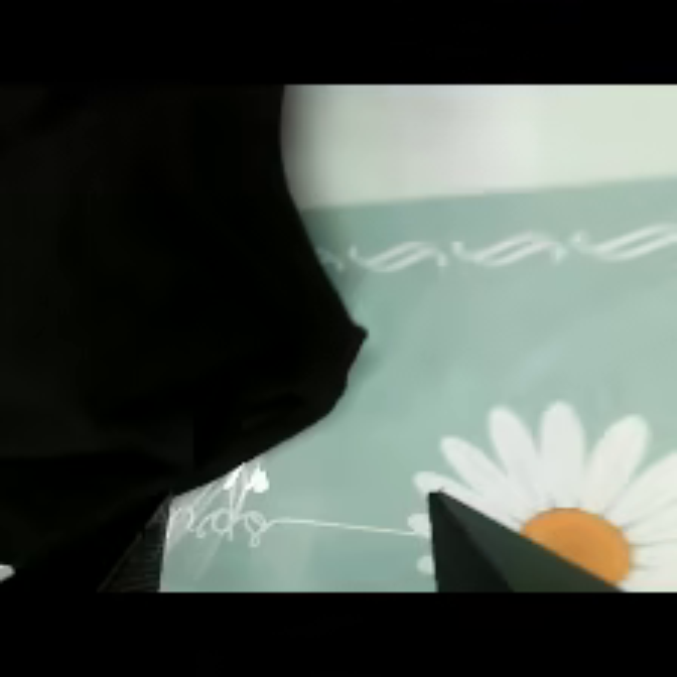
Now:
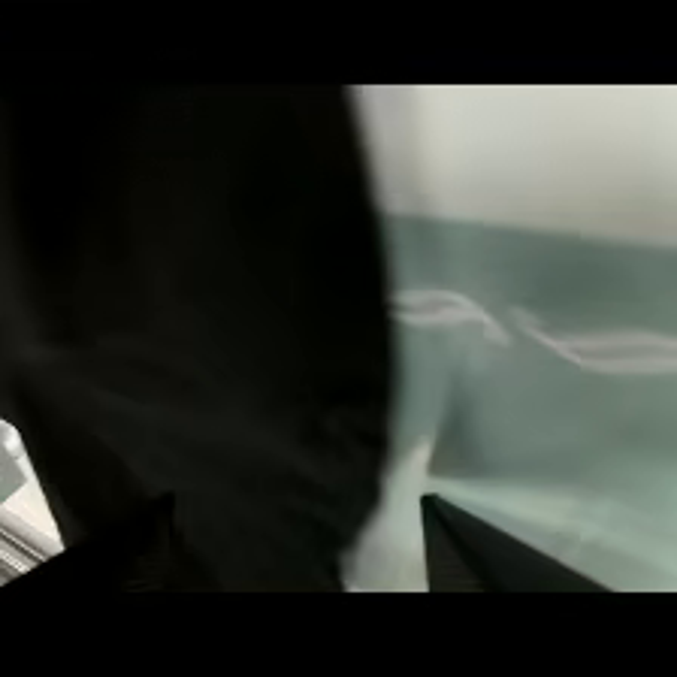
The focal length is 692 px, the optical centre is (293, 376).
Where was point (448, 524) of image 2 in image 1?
on the gripper
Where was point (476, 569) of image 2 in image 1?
on the gripper
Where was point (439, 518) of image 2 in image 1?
on the gripper
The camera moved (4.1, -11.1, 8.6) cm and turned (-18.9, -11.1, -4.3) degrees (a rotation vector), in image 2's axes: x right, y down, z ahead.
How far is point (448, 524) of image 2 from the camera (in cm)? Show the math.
Same point in image 1: it moves with the camera, so can't triangulate
Depth ≈ 17.1 cm
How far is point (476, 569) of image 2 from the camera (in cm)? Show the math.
Same point in image 1: it moves with the camera, so can't triangulate
Depth ≈ 15.4 cm
